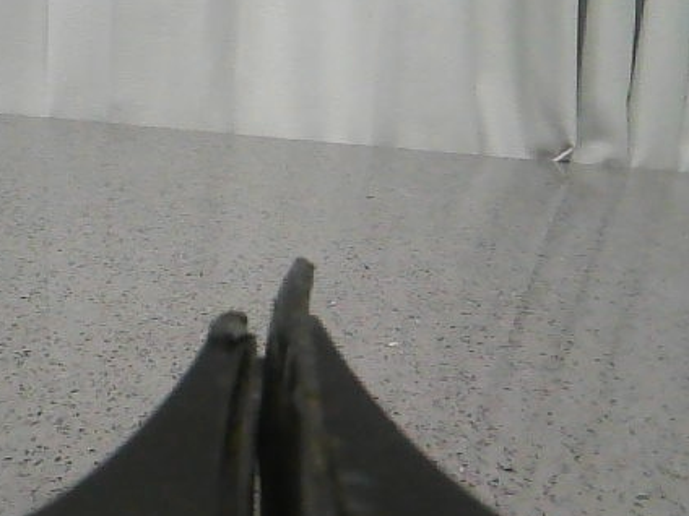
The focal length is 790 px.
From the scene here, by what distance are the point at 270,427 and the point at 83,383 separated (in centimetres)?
24.8

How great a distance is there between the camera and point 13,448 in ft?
0.916

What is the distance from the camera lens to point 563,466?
315 mm

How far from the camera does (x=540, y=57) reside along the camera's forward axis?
775mm

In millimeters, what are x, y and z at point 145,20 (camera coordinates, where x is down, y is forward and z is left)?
(-227, 735, 190)

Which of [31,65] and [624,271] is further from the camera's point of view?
[31,65]

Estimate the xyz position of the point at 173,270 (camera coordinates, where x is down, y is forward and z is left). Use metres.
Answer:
(0.007, 0.446, 0.097)

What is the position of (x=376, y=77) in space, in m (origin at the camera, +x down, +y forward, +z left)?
(-0.178, 0.776, -0.031)

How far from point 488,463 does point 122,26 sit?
22.88 inches

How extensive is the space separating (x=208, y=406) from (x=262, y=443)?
15mm

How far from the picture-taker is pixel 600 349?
41.6 centimetres

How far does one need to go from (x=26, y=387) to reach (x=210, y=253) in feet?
0.567

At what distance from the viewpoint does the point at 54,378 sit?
32.4 cm

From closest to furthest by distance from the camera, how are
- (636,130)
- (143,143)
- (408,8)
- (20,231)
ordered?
(20,231) < (143,143) < (408,8) < (636,130)

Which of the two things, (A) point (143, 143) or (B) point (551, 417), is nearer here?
(B) point (551, 417)

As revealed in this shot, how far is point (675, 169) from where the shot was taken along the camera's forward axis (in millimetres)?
839

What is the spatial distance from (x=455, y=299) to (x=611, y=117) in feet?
1.442

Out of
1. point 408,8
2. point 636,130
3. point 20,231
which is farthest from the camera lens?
point 636,130

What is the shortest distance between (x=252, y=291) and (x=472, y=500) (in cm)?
36.4

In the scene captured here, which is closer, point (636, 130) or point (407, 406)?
point (407, 406)

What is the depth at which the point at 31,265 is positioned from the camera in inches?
16.80

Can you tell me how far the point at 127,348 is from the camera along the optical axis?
14.01 inches

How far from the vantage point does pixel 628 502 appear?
30.0cm
